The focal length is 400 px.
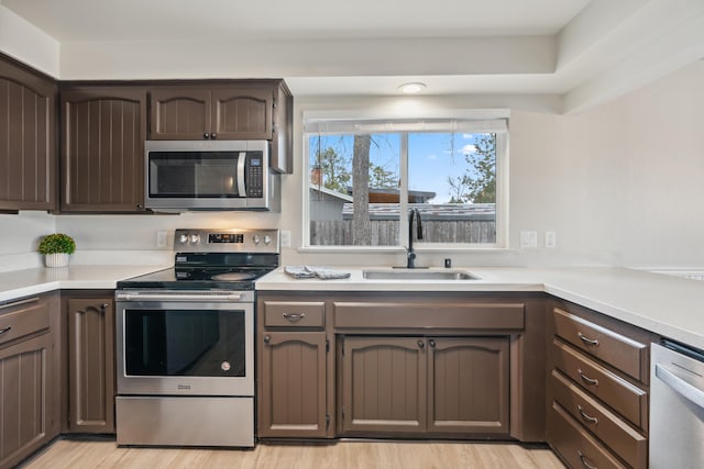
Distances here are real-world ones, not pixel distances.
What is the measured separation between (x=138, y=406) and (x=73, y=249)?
1199 millimetres

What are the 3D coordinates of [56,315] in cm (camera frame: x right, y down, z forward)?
(-151, 41, 201)

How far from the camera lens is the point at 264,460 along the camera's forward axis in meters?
1.96

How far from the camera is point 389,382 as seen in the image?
2.07m

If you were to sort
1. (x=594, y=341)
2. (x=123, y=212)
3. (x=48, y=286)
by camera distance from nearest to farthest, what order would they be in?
(x=594, y=341) < (x=48, y=286) < (x=123, y=212)

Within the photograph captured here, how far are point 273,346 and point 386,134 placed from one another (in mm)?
1600

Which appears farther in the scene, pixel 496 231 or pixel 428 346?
pixel 496 231

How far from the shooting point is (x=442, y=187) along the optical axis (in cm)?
276

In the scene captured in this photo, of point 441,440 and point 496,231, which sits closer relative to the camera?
point 441,440

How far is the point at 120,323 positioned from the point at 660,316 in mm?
2333

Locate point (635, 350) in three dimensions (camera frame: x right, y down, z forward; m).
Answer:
(0.97, 0.40, 1.35)

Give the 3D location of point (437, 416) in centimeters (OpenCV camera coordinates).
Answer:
(45, 96, 207)

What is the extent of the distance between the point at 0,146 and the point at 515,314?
9.00ft

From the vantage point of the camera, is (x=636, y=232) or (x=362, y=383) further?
(x=636, y=232)

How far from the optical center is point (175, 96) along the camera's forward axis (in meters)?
2.32

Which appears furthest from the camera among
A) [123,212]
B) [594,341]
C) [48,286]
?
[123,212]

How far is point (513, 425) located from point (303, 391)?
1.10 metres

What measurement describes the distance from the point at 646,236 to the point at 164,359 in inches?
120

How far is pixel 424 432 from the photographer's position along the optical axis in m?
2.07

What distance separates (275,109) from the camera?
2.32 m

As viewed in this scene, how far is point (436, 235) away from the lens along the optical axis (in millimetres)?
2754

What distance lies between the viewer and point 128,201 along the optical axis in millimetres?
2375

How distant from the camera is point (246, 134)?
2297 millimetres
